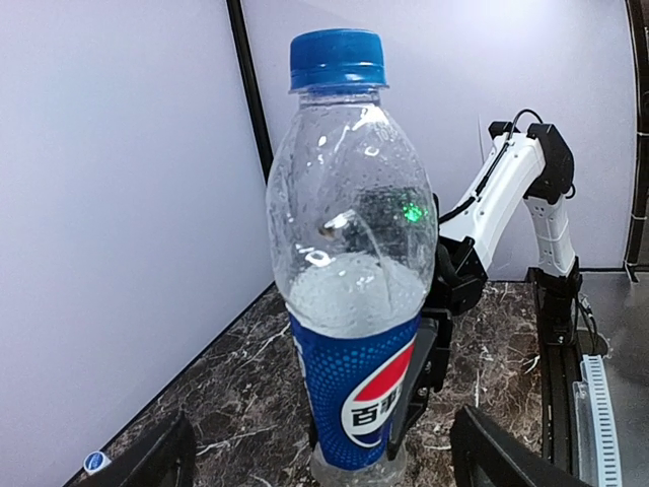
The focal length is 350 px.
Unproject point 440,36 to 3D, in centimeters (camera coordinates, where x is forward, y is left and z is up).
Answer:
(67.6, -29.0, 48.3)

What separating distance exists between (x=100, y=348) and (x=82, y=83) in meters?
0.50

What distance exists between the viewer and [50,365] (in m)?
0.46

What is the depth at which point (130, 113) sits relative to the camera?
1.987 feet

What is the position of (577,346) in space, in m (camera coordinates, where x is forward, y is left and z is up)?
(0.517, -0.500, -0.196)

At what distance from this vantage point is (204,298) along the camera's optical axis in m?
0.81

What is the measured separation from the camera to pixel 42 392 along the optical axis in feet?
1.43

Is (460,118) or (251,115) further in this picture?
(251,115)

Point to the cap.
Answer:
[337, 60]

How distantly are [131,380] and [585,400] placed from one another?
2.753ft

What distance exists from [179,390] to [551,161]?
2.529ft

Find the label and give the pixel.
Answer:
[360, 390]

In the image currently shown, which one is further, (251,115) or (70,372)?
(251,115)

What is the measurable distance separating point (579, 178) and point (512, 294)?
330 millimetres

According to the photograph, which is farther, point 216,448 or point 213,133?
point 213,133

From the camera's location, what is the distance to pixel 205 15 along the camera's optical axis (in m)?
0.75

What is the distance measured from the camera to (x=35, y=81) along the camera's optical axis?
0.42 meters

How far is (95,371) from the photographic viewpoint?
0.54 meters

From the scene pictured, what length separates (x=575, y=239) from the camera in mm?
717
